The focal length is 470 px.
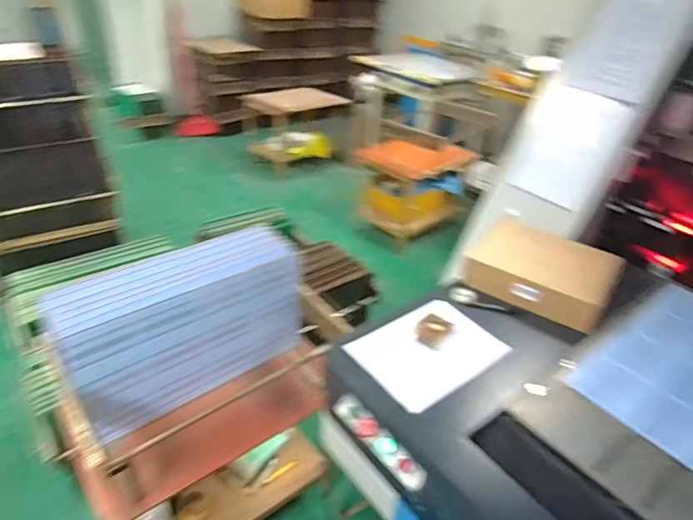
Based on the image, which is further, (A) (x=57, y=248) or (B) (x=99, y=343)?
(A) (x=57, y=248)

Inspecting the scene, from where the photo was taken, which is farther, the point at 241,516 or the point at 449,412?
the point at 241,516

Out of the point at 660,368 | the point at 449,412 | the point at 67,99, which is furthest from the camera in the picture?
the point at 67,99

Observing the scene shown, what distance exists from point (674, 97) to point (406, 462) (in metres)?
1.16

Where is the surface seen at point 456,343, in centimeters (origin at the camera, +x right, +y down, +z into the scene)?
(24.3, 18.5, 104.8)

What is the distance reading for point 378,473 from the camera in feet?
3.18

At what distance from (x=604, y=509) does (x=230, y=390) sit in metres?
0.90

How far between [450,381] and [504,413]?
122 mm

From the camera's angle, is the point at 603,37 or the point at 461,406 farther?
the point at 603,37

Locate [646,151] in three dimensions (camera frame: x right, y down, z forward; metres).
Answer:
(0.796, -0.288, 1.253)

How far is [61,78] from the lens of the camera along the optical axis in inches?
71.63

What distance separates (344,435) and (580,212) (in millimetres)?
914

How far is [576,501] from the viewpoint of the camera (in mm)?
796

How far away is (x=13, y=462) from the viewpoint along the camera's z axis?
1611 millimetres

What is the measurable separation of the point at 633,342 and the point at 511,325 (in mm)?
267

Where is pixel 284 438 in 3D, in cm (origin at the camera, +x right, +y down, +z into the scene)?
(-21.3, 61.5, 162.8)

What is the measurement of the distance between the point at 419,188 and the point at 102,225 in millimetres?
1709

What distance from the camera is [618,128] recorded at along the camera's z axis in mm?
1217

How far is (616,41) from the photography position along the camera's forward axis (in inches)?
49.61

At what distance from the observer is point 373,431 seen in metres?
0.95

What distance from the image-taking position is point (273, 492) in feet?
4.63

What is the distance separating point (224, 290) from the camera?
1.26 meters

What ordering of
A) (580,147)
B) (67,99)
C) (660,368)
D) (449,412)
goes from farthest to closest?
(67,99) → (580,147) → (660,368) → (449,412)
